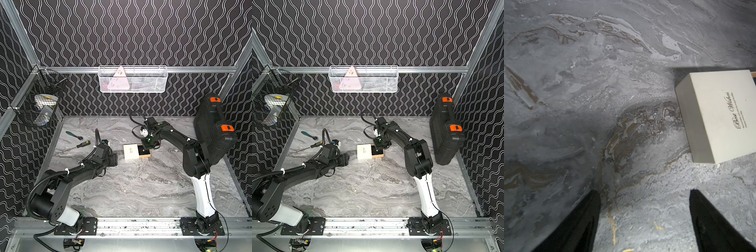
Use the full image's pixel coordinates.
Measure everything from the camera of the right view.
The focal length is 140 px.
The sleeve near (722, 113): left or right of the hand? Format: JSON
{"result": "right"}
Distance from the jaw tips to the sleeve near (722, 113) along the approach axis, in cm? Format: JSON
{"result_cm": 7.6}
